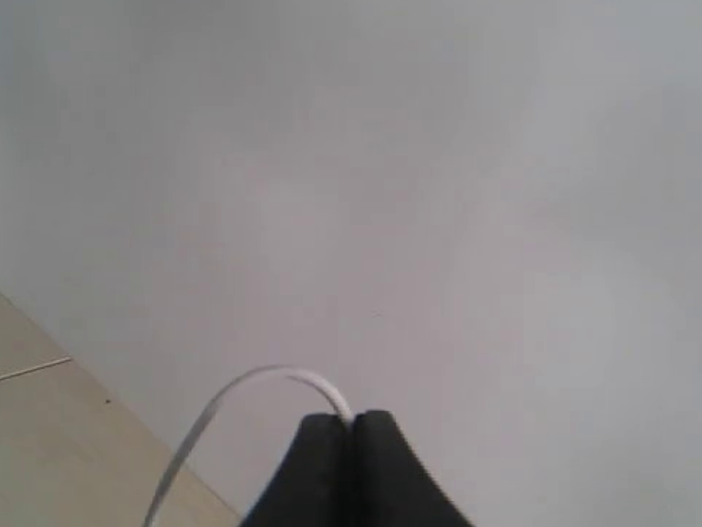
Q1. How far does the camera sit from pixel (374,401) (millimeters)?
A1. About 711 mm

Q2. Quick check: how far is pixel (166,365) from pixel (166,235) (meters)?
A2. About 0.177 m

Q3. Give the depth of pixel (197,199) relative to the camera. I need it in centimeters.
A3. About 82.9 cm

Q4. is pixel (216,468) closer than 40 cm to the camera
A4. No

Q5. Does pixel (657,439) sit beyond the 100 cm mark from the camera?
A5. No

